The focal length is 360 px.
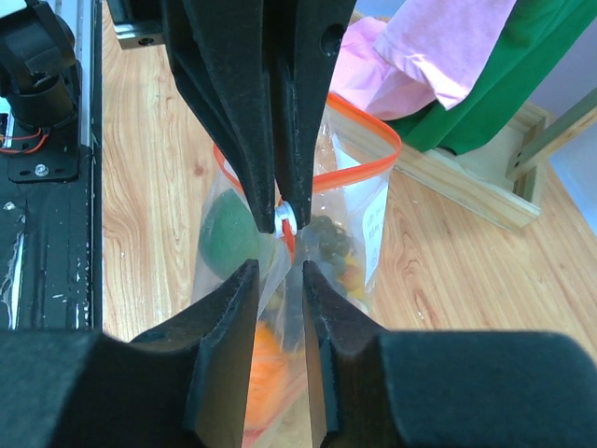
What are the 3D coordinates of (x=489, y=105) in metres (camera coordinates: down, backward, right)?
(-0.166, -0.510, 0.275)

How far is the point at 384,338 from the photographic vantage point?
0.038 meters

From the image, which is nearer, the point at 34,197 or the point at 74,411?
the point at 74,411

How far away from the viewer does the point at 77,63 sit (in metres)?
0.497

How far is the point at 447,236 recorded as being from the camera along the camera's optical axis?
0.501 m

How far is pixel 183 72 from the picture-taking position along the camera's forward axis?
140 mm

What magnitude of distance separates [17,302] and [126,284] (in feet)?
0.324

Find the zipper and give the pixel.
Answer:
(370,122)

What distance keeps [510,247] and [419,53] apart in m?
0.328

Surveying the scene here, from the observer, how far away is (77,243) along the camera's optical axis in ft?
1.284

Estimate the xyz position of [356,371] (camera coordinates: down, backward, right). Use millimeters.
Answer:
(19, -45, 8)

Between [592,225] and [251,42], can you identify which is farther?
[592,225]

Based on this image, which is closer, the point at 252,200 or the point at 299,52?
the point at 299,52

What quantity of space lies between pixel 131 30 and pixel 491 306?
1.605 ft

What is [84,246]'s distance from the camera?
391 millimetres

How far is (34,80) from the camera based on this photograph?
358 millimetres

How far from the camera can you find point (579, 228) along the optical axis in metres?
0.561

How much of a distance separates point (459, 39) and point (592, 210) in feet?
1.506
